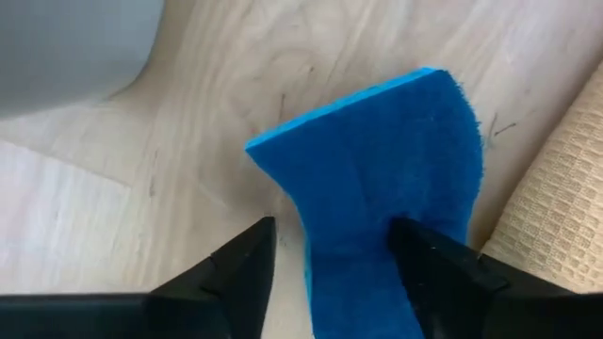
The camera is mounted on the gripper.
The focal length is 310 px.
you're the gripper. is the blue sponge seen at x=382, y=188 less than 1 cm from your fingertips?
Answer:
No.
